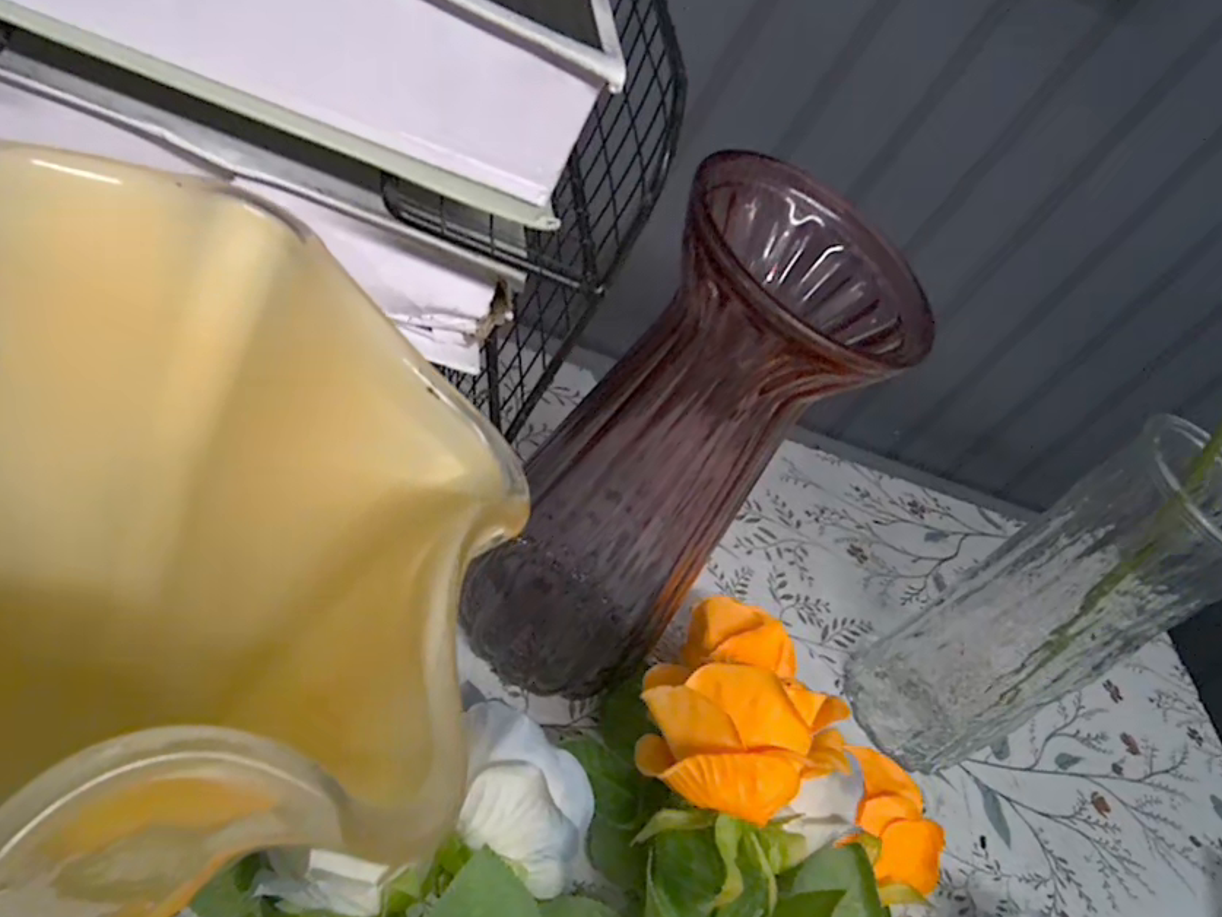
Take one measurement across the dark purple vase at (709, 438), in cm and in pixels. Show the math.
Actual size ≈ 22.4 cm
Opposite edges: (561, 694), (846, 203)
Size in pixels = √((846 − 561)² + (694 − 203)²) = 568 px
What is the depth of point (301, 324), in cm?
20.2
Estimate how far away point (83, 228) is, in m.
0.189
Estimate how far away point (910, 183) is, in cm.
57.5
